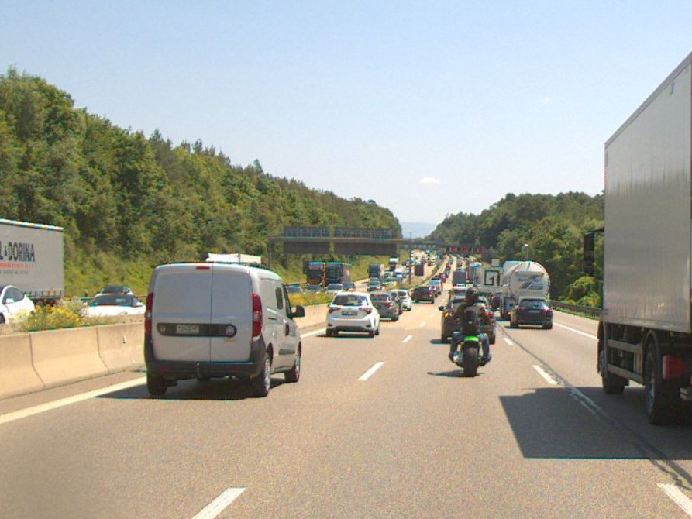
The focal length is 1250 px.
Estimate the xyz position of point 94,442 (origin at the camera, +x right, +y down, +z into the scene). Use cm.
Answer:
(-252, 177, 1299)

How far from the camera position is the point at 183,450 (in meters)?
12.4

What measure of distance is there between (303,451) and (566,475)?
281 cm

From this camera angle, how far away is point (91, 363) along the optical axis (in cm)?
2196

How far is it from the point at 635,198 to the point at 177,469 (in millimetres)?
8064

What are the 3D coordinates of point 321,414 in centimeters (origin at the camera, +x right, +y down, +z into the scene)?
(-30, 187, 1590)

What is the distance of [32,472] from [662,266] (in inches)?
293

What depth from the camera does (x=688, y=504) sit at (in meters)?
9.09

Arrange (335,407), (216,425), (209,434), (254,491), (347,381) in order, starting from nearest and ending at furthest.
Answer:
1. (254,491)
2. (209,434)
3. (216,425)
4. (335,407)
5. (347,381)

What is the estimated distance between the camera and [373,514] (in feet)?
28.4

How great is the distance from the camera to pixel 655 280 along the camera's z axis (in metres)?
14.9

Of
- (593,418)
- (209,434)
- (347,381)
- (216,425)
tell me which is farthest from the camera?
(347,381)

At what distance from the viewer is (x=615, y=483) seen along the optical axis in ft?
33.3

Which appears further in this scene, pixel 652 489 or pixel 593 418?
pixel 593 418

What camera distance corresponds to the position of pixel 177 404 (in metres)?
17.2

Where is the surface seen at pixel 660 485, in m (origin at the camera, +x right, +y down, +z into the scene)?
(2.58, 1.78, 10.07)

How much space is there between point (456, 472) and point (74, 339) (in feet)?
39.1

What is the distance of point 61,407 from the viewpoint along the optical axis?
16.7 m

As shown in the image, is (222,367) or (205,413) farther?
(222,367)

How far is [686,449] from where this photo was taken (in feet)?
40.9

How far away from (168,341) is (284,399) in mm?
1817

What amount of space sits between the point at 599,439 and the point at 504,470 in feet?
9.45

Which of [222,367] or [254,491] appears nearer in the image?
[254,491]
